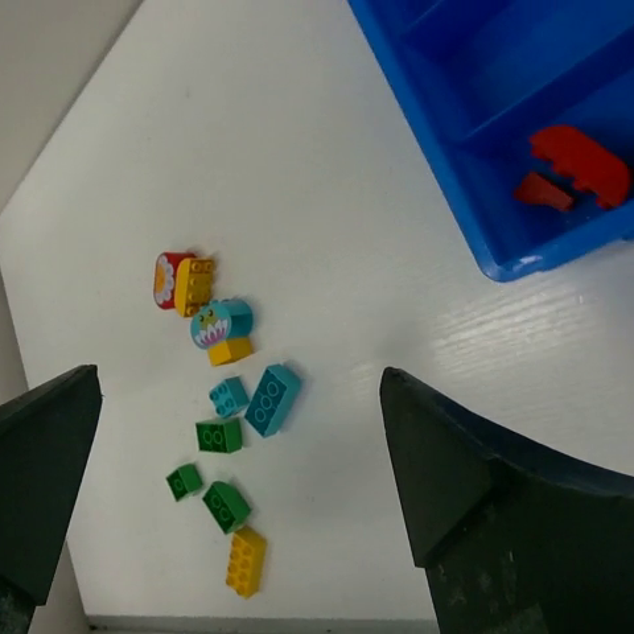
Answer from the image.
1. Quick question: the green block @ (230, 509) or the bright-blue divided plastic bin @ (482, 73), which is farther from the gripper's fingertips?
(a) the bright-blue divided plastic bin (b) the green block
(b)
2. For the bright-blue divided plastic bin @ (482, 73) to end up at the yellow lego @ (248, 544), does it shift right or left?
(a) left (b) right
(a)
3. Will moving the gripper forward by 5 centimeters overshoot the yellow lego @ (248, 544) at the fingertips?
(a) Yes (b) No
(b)
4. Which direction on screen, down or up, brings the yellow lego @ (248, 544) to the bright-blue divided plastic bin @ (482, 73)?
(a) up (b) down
(a)
